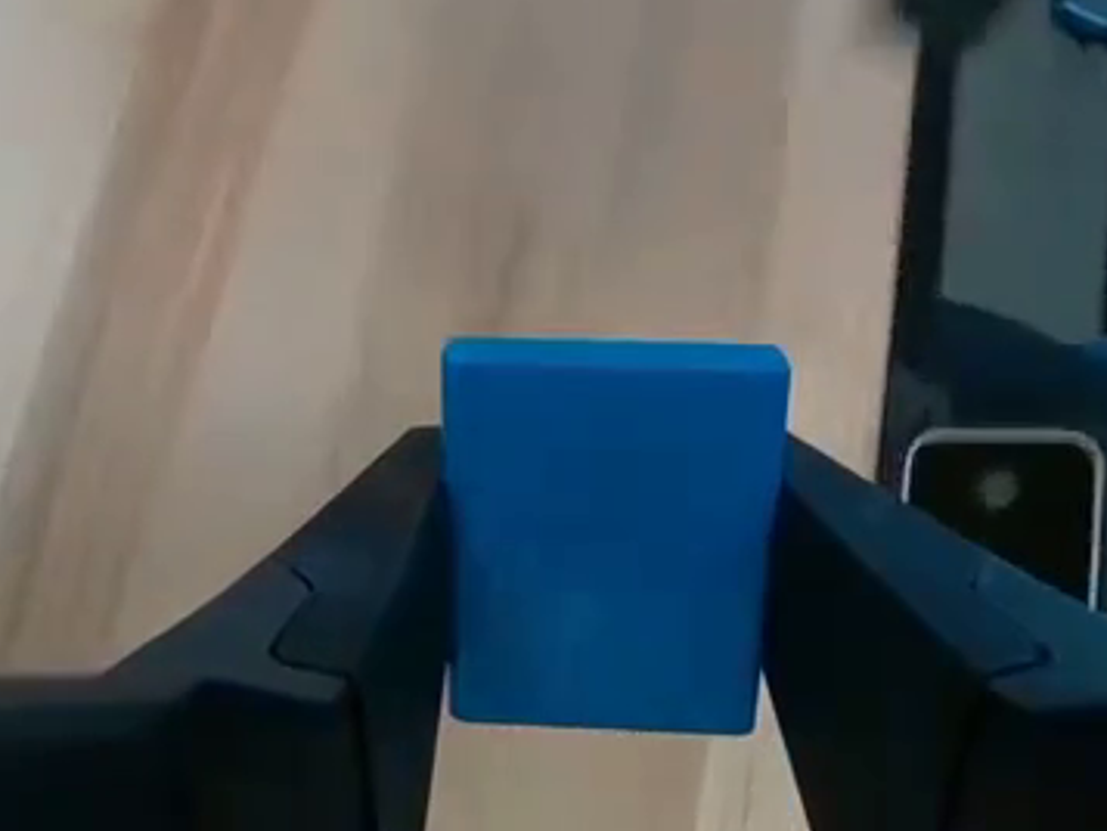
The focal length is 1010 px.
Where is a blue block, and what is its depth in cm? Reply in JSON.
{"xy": [609, 435], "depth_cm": 8.6}
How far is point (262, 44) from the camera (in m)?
0.169
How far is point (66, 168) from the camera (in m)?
0.150
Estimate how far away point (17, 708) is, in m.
0.035
